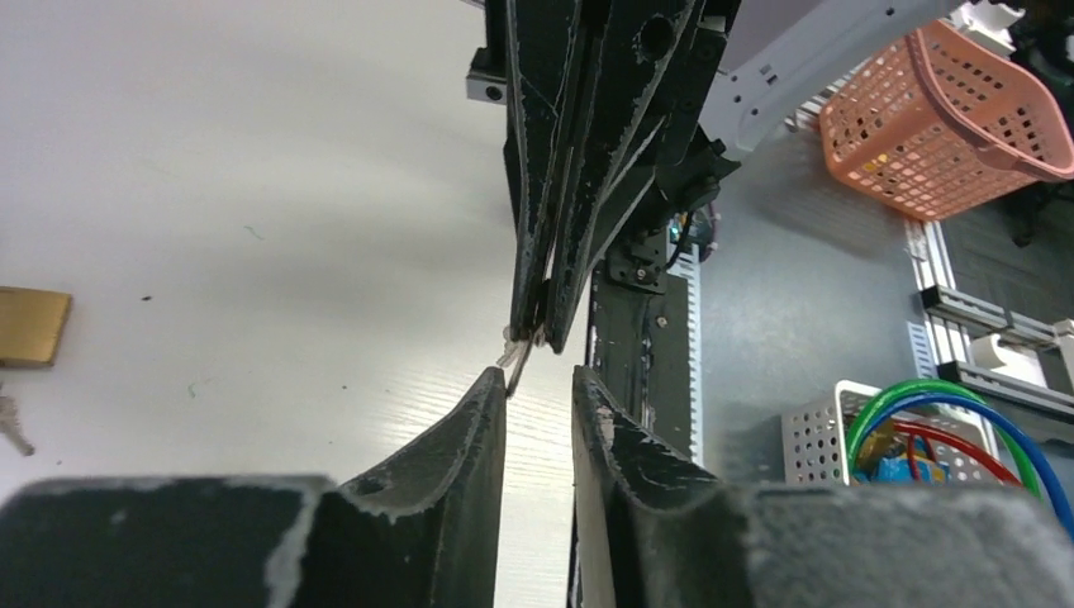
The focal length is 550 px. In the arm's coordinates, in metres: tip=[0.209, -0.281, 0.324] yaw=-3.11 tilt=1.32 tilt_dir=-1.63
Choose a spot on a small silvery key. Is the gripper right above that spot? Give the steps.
Small silvery key: at (516, 354)
Going straight down, the gripper lands at: (409, 490)
Error right in the image ≈ -0.006 m (as if seen from straight overhead; perspective puts the point's pixel right of the landing spot)
Error up in the image ≈ 0.006 m
Image right, in the arm's axes = (cos(yaw), sin(yaw)) = (cos(-3.11), sin(-3.11)) = (-1.000, -0.032)
Image up, in the arm's axes = (-sin(yaw), cos(yaw)) = (0.032, -1.000)
Move = error right × image right + error up × image up = -0.006 × (-1.000, -0.032) + 0.006 × (0.032, -1.000) = (0.006, -0.006) m
Goal = tip + move = (0.209, -0.281) + (0.006, -0.006) = (0.215, -0.287) m
Distance to move = √(0.006² + (-0.006)²) = 0.008 m
Lined up (within 0.02 m)? 0.008 < 0.02, so yes
